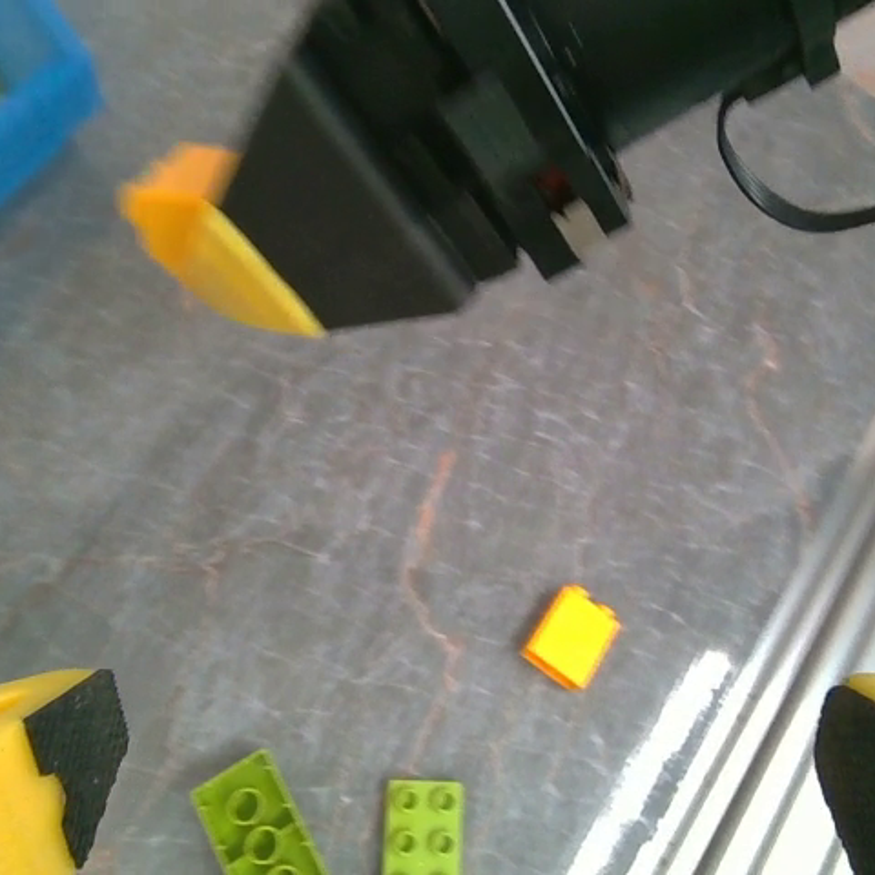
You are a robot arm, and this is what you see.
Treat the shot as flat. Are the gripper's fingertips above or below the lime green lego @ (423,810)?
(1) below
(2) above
(2)
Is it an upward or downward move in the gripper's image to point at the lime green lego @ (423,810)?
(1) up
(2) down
(2)
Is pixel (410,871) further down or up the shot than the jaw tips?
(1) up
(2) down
(2)
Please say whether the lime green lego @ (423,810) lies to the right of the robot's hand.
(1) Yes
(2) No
(2)
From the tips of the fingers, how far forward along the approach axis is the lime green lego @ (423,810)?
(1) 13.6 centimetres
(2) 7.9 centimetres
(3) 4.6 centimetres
(1)
